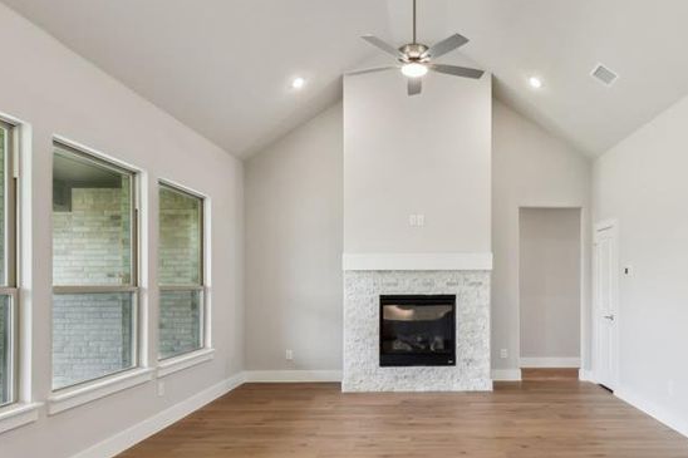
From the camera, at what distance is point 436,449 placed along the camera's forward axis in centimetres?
358

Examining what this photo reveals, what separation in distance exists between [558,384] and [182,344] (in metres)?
4.31

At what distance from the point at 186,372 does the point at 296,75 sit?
319 centimetres

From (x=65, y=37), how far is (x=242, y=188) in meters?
3.32

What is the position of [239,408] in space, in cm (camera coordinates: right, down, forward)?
(-103, 183, 514)

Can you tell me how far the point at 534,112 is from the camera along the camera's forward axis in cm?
604

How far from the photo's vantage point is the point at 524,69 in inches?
205

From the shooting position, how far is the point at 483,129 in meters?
5.87

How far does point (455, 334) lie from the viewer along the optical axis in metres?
5.66

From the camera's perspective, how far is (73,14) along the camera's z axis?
340cm

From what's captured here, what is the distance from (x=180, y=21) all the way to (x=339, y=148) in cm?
301

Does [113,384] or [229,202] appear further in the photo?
[229,202]

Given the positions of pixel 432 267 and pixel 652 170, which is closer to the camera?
pixel 652 170

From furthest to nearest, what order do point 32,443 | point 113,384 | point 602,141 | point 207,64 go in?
1. point 602,141
2. point 207,64
3. point 113,384
4. point 32,443

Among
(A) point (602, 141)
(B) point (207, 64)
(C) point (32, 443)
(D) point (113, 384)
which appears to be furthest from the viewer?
(A) point (602, 141)

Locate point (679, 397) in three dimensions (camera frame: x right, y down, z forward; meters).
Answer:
(2.83, 1.41, 3.74)

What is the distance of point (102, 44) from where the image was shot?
146 inches

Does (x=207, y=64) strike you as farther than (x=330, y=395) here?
No

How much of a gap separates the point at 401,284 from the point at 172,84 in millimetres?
3043

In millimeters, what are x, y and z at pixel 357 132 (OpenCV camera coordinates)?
(196, -1118, 6058)

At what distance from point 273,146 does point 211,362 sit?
111 inches

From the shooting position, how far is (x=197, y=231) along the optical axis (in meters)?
5.76

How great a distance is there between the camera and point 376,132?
603 centimetres
